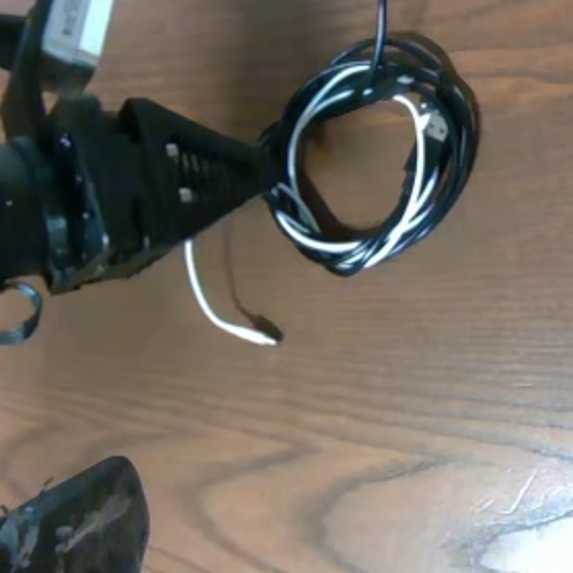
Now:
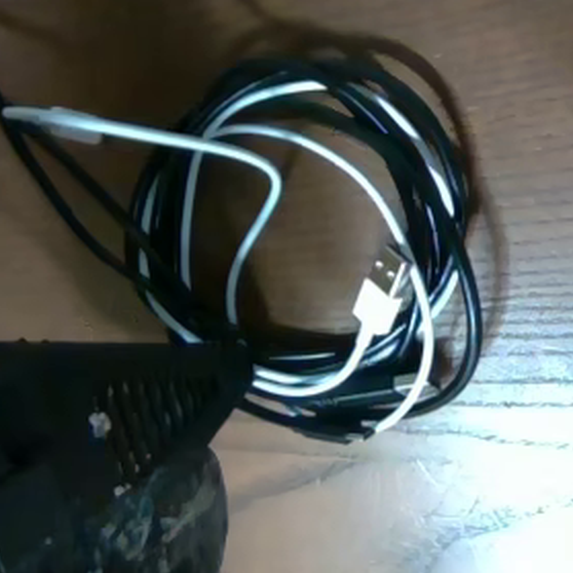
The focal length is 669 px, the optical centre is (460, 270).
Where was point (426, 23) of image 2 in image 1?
[531, 164]
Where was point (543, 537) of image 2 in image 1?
[567, 538]
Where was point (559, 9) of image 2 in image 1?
out of view
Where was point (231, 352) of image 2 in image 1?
moved
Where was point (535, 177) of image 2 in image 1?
out of view
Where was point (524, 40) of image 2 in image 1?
out of view
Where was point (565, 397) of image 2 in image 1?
out of view
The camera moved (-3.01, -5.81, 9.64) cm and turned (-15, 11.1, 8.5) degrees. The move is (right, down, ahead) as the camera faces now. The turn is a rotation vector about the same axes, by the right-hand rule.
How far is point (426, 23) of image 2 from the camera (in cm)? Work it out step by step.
In image 1: (531, 164)
Lens distortion: small
Corrected for the turn = (531, 164) rotated by (15, -11.1, -8.5) degrees = (369, -28)
Parallax in x = 369 - 426 = -57 px
Pixels from centre = 369 - 460 = -91 px
Depth = (focal length * move right - pixels from centre * move ahead) / parallax = (669 * (-3.01) - (-91) * 9.64) / (-57) = (-2013.69 - (-877.24)) / (-57) = -1136.45 / (-57) = 19.9 cm
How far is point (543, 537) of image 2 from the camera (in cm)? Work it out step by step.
In image 1: (567, 538)
Lens distortion: small
Corrected for the turn = (567, 538) rotated by (15, -11.1, -8.5) degrees = (457, 340)
Parallax in y = 340 - 537 = -197 px
Pixels from centre = 340 - 270 = 70 px
Depth = (focal length * move down - pixels from centre * move ahead) / parallax = (669 * (-5.81) - 70 * 9.64) / (-197) = (-3886.89 - 674.8) / (-197) = -4561.69 / (-197) = 23.2 cm
